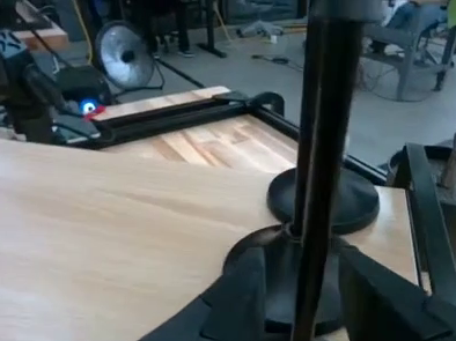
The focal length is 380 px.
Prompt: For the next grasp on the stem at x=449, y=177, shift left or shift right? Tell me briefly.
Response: right

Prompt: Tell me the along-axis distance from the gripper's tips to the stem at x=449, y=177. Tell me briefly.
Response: 10.5 inches along the approach axis.

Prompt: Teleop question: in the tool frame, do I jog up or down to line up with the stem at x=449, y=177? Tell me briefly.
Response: You'd move down.

